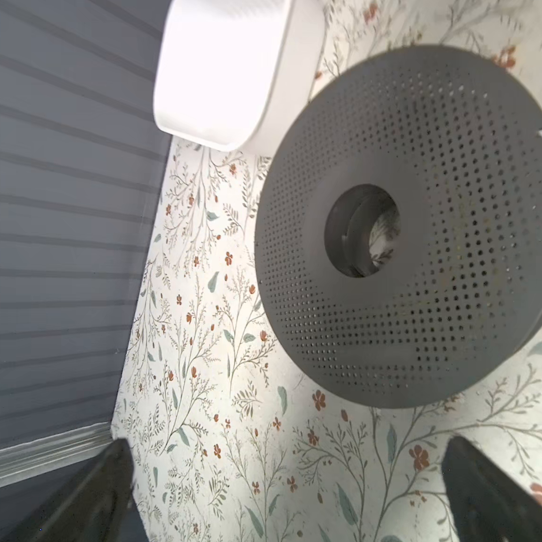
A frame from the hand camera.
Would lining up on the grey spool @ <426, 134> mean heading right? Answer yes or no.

Yes.

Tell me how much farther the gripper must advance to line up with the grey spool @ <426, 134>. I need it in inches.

4.8 inches.

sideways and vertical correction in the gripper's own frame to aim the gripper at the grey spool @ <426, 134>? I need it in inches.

3.0 inches right, 2.9 inches up.

